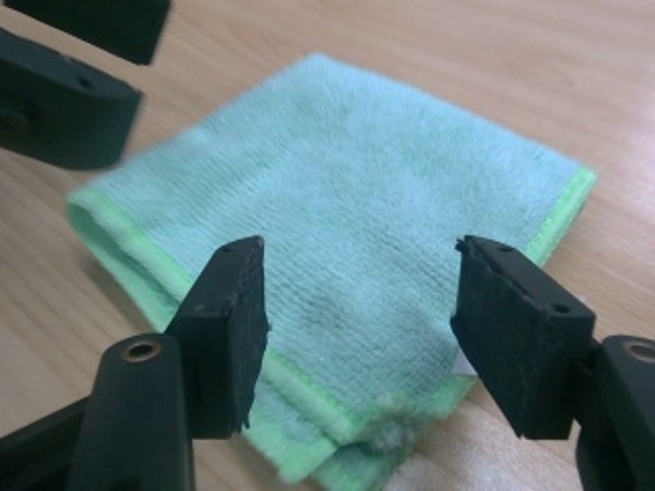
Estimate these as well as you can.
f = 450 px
| lens-to-pixel column 402, row 39 distance | 23.9 centimeters. |
| further back: pixel column 103, row 221 or pixel column 320, row 31 | Pixel column 320, row 31. |
| depth diff pixel column 373, row 66 - pixel column 213, row 189 | 7.6 centimeters. |
